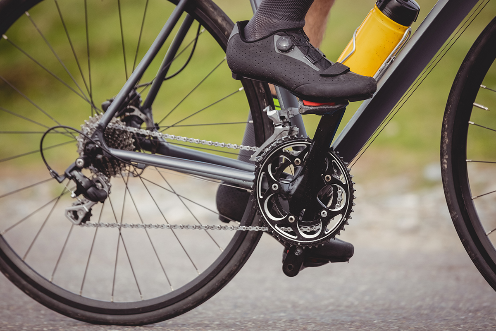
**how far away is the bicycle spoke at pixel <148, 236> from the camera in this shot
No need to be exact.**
approximately 131 centimetres

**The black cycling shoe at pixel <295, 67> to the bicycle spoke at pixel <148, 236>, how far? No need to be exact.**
approximately 45 centimetres

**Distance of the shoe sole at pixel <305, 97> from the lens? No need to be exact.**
approximately 114 centimetres

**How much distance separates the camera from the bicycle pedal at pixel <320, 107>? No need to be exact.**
approximately 114 centimetres

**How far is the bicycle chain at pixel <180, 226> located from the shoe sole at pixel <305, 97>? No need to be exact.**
approximately 37 centimetres

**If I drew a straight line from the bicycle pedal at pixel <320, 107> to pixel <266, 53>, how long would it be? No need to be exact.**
approximately 13 centimetres

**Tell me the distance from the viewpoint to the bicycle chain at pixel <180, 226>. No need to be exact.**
approximately 129 centimetres

